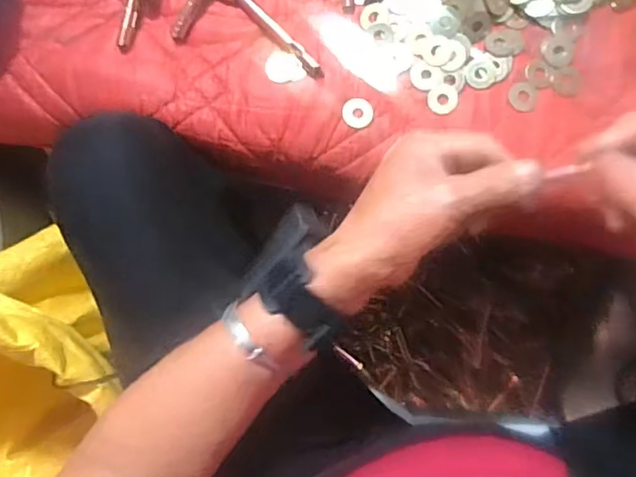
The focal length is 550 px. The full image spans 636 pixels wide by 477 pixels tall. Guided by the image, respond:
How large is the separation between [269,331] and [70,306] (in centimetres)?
31.3

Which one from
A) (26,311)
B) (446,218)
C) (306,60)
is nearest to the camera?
(446,218)

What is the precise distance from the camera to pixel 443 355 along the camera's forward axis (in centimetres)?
74.6

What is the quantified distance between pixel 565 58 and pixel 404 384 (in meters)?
0.495

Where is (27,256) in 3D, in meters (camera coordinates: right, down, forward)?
(-0.275, 0.016, 0.512)

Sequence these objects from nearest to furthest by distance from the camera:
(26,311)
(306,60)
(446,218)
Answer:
(446,218)
(306,60)
(26,311)

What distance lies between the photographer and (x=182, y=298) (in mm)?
405

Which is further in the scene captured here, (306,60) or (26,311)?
(26,311)

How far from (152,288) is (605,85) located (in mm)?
363

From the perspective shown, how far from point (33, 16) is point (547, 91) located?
1.321ft

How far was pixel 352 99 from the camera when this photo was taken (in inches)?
15.96

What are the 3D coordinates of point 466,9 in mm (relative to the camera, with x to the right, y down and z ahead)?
(109, -170, 398)

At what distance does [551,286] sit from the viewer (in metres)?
0.759

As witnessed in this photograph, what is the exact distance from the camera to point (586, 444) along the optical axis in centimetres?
42.5

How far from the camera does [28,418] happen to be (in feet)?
2.043

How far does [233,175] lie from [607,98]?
28.5cm

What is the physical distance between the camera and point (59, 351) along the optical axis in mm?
456

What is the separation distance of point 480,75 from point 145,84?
10.02 inches

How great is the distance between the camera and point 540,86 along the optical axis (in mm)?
402

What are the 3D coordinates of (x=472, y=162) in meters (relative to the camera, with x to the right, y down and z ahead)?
(0.090, -0.045, 0.318)

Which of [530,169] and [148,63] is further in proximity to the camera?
[148,63]

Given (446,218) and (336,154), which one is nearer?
(446,218)

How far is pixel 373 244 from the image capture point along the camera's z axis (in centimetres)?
30.1
